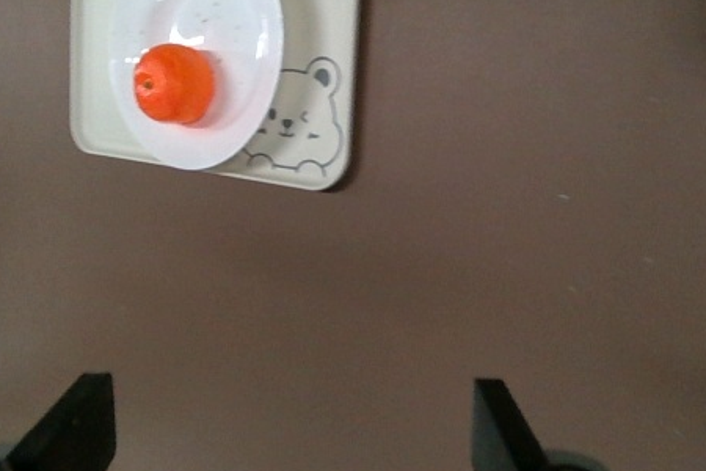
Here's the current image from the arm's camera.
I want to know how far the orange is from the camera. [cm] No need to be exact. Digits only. 54
